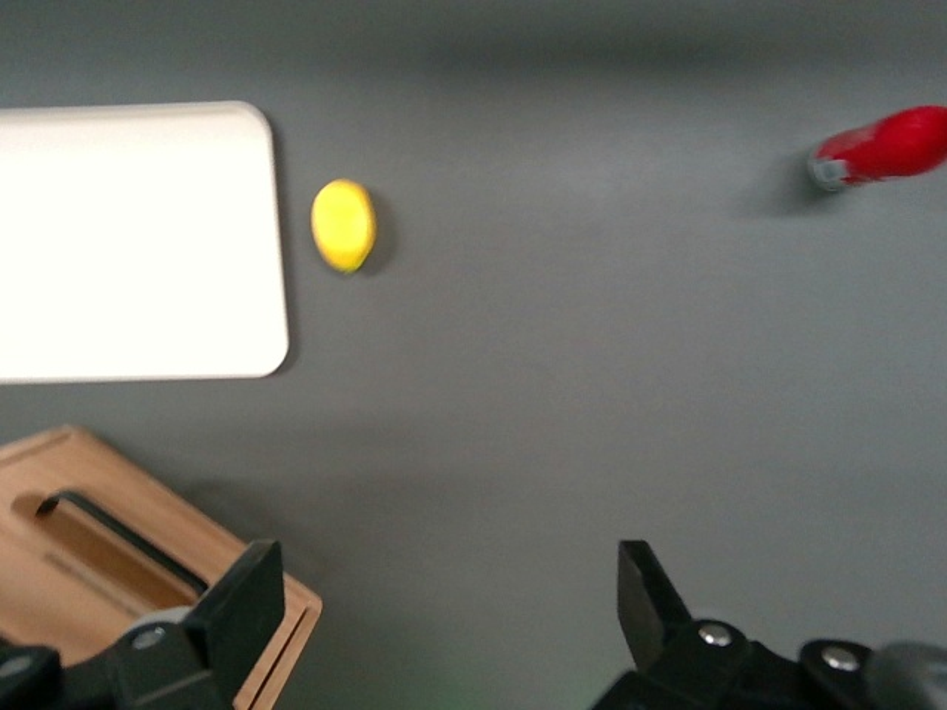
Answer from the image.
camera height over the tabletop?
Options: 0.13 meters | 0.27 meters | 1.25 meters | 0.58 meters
0.58 meters
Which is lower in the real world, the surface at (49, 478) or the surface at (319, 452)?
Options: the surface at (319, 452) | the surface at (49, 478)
the surface at (319, 452)
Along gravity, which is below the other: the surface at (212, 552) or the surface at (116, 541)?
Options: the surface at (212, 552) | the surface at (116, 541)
the surface at (212, 552)
